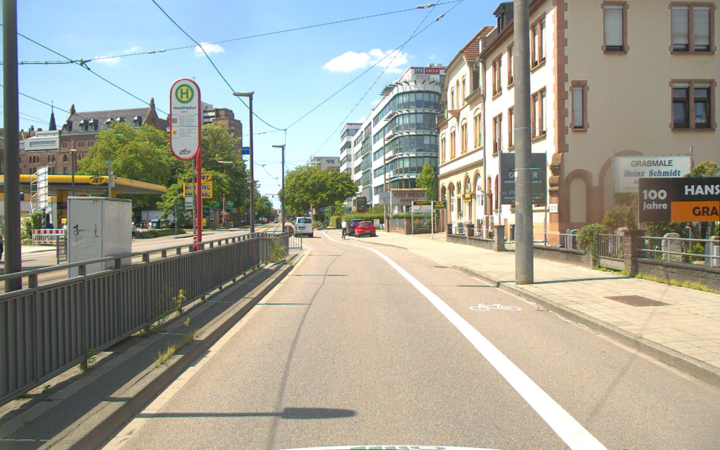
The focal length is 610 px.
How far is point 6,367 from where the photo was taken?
4.19 metres

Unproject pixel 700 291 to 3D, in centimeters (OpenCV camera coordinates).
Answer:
(609, 121, 1103)

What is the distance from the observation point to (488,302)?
442 inches

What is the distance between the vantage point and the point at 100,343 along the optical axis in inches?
227

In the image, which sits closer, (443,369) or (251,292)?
(443,369)

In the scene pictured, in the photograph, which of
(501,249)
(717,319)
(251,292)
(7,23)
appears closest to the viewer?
(7,23)

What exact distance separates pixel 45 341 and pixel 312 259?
1818cm

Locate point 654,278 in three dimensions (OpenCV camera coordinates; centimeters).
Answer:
(623, 118, 1305)

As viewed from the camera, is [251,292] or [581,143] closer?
[251,292]

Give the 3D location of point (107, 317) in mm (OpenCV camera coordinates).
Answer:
(-2560, 906, 6007)

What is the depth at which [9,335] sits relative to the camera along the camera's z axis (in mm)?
4275

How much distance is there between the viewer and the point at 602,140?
89.6 ft

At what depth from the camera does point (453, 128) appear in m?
48.8

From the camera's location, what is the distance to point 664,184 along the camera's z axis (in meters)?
14.3

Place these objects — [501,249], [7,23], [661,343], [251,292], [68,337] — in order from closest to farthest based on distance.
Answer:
[7,23]
[68,337]
[661,343]
[251,292]
[501,249]

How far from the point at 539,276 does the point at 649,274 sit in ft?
8.04

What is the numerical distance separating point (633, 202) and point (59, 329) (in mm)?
15612

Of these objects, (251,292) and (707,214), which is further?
(707,214)

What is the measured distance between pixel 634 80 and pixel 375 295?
2073 cm

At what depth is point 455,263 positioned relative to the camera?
2118 cm

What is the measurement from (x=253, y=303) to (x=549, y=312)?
5034 mm

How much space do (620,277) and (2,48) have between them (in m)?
12.7

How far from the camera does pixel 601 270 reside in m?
15.3
